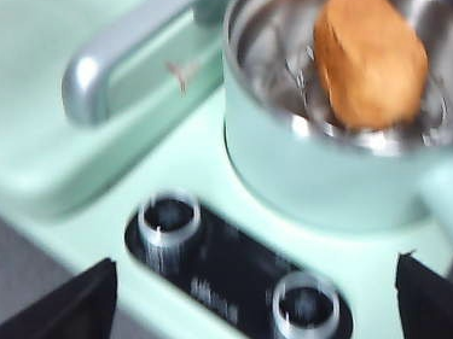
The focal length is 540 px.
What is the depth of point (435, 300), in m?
0.098
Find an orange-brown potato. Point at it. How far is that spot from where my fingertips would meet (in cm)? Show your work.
Where the fingertips would meet: at (260, 274), depth ≈ 12.3 cm
Orange-brown potato: at (371, 60), depth ≈ 28.4 cm
Ahead = object depth - fingertip depth = 28.4 - 12.3 = 16.1 cm
Right of the fingertips ≈ 5.9 cm
Down from the fingertips ≈ -7.3 cm
Distance = sqrt(ahead^2 + right^2 + down^2) = sqrt(16.1^2 + 5.9^2 + (-7.3)^2) = 18.6 cm
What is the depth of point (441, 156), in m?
0.249
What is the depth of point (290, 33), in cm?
34.0
